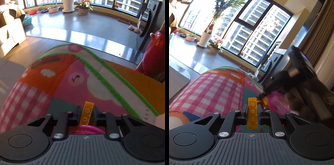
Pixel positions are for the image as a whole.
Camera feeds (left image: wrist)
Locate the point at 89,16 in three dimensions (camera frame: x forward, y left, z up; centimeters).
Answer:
(171.2, -12.7, 143.7)

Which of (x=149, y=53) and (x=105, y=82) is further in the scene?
(x=149, y=53)

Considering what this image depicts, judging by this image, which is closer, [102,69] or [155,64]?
[102,69]

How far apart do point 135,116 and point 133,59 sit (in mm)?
1112

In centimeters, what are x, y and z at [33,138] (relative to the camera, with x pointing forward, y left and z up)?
(4.8, 3.3, -3.6)

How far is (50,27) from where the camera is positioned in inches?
58.18

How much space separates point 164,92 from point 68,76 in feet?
0.87

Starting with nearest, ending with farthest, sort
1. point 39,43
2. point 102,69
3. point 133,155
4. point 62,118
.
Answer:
point 133,155 < point 62,118 < point 102,69 < point 39,43

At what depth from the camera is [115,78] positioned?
20.6cm

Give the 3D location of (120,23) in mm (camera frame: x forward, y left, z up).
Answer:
(1620, -785, 1265)

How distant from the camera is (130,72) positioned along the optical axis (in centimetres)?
22.5

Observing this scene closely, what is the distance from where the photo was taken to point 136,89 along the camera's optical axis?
196mm

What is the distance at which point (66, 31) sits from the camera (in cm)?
136.3

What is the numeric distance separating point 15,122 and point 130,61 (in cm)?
119.3

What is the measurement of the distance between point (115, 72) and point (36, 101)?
0.19 meters

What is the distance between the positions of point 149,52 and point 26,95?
0.74 metres

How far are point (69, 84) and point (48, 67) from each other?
0.231ft

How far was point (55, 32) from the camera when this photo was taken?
4.446 feet

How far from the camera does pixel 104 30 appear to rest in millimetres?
1417

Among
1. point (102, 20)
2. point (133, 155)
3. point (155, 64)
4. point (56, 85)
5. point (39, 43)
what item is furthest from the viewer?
point (102, 20)

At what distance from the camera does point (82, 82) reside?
195 mm

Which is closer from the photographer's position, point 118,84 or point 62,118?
point 62,118

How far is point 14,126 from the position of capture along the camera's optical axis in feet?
0.46
